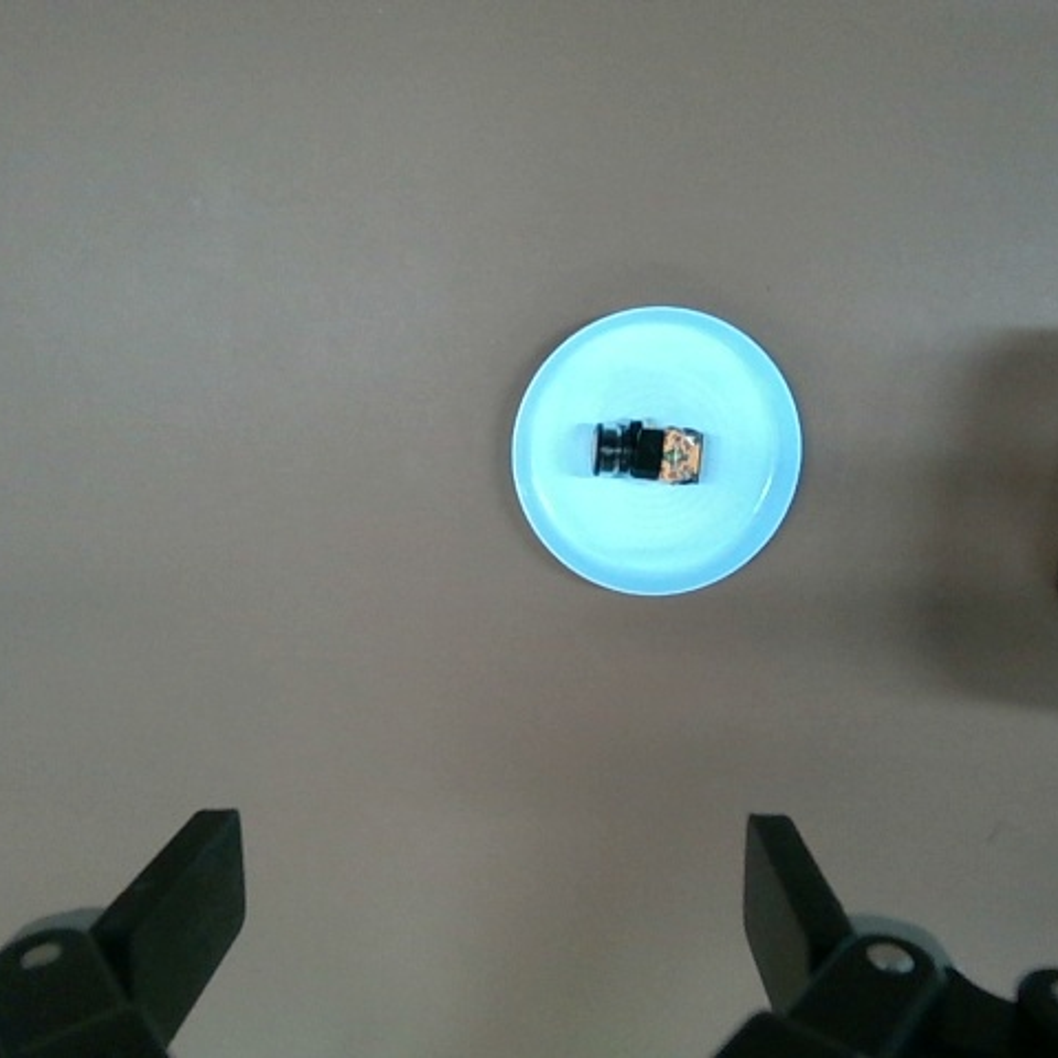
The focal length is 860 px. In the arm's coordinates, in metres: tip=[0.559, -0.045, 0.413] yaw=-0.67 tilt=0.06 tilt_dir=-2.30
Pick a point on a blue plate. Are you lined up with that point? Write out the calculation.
Blue plate: at (655, 364)
Spot straight below the gripper: (534, 541)
Gap right in the picture ~ 0.081 m
Gap up in the picture ~ 0.117 m
Picture right, in the arm's axes = (cos(yaw), sin(yaw)) = (cos(-0.67), sin(-0.67)) = (0.784, -0.621)
Picture up, in the arm's axes = (-sin(yaw), cos(yaw)) = (0.621, 0.784)
Move = gap right * picture right + gap up * picture up = 0.081 * (0.784, -0.621) + 0.117 * (0.621, 0.784) = (0.136, 0.041) m
New position = tip + move = (0.559, -0.045) + (0.136, 0.041) = (0.695, -0.004) m
Length of the move = sqrt(0.136**2 + 0.041**2) = 0.142 m
Lined up (within 0.02 m)? 0.142 >= 0.02, so no
